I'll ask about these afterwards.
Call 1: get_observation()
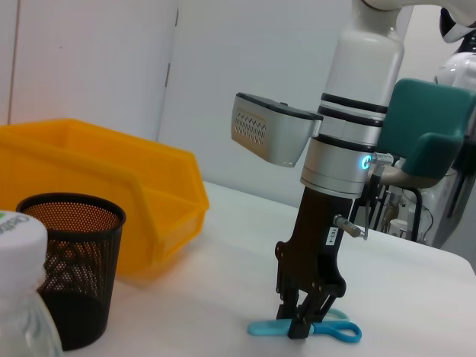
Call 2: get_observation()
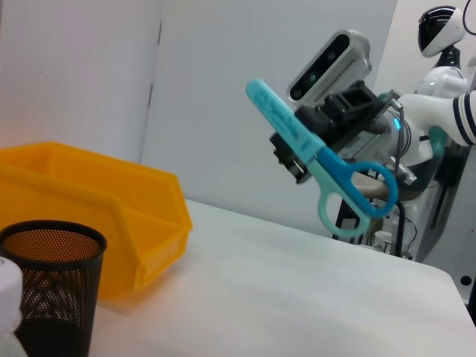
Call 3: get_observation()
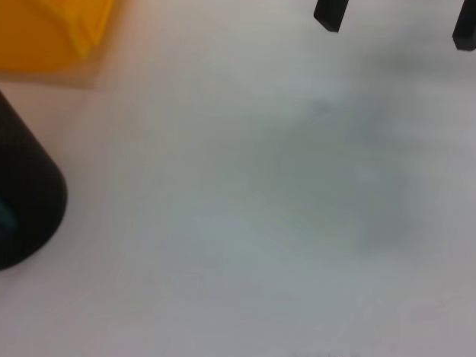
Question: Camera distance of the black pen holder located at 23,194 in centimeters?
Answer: around 23 centimeters

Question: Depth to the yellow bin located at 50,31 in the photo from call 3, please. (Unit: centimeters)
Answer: around 27 centimeters

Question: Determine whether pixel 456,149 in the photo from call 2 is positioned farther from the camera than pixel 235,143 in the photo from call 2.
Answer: yes

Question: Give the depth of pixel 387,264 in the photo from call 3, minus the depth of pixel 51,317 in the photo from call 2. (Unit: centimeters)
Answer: -11 centimeters

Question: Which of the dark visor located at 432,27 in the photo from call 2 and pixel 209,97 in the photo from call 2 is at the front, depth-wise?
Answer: pixel 209,97 in the photo from call 2

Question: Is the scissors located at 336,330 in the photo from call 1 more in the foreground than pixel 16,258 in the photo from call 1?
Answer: no

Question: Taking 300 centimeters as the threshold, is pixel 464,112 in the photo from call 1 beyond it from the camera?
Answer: no

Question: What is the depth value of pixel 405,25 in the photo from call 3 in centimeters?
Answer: around 32 centimeters

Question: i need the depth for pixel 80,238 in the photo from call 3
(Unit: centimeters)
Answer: around 26 centimeters

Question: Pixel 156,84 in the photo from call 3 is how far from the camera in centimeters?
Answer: around 31 centimeters

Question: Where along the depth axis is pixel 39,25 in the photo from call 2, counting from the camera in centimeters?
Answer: around 55 centimeters

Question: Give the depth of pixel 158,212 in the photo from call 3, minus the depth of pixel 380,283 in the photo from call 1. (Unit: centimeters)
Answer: -35 centimeters

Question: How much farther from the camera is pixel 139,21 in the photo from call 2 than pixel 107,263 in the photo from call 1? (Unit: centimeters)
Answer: 41 centimeters

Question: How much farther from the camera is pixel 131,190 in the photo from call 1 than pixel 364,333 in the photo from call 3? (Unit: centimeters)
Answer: 23 centimeters

